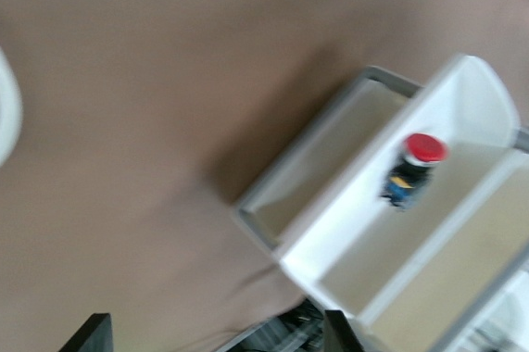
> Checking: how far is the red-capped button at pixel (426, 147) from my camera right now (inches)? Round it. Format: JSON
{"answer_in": 13}
